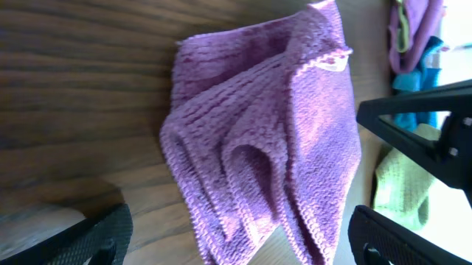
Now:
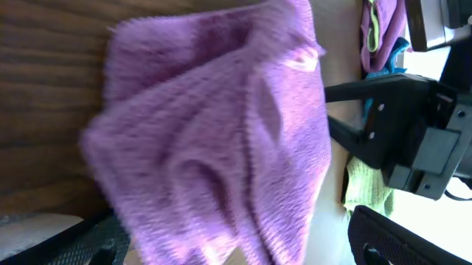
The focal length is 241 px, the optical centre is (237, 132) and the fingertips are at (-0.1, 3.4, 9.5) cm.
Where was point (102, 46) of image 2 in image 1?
[170, 57]
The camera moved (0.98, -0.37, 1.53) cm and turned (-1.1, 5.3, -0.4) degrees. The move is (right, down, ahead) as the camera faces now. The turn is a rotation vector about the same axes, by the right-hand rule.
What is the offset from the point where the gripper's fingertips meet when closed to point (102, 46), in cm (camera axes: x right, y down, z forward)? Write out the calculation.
In image 1: (170, 57)
Lens distortion: small
With the camera's turn undone = (170, 57) rotated by (1.1, -5.3, 0.4) degrees = (145, 49)
Disparity in x = 145 - 102 = 43 px
Pixels from centre = 145 - 237 = -92 px
Depth = (focal length * move right - pixels from centre * move ahead) / disparity = (241 * 0.98 - (-92) * 1.53) / 43 = (236.18 - (-140.76)) / 43 = 376.94 / 43 = 8.8 cm
Right of the camera = (x - centre x) * depth / focal length = (102 - 237) * 8.8 / 241 = -4.9 cm
Down from the camera = (y - centre y) * depth / focal length = (46 - 132) * 8.8 / 241 = -3.1 cm
From the fingertips = (right, down, depth) - fingertips = (-4.9, -3.1, 8.8) - (-0.1, 3.4, 9.5) = (-4.8, -6.5, -0.7) cm
Between the fingers? no
